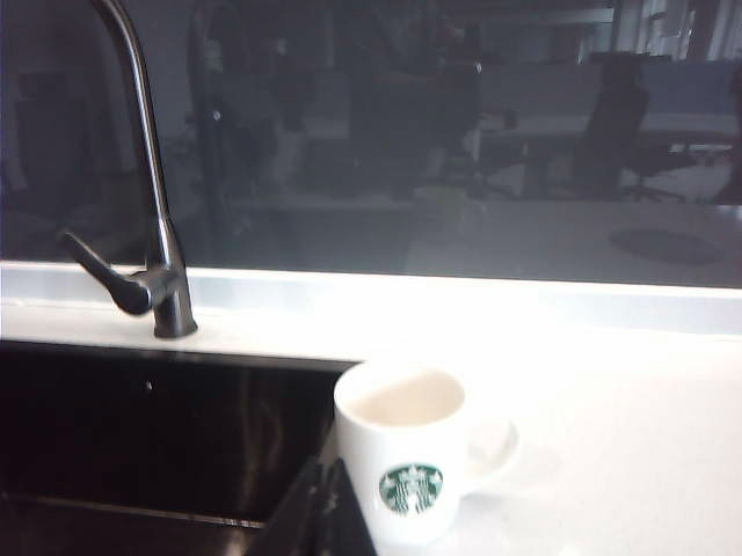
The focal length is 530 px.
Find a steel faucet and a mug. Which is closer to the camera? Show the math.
Steel faucet: at (158, 289), depth ~ 55.6 cm
Mug: at (402, 419), depth ~ 38.1 cm
Comparison: 38.1 < 55.6
Closer: mug
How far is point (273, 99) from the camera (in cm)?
59.4
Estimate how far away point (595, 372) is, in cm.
52.7
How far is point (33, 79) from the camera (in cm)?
61.6
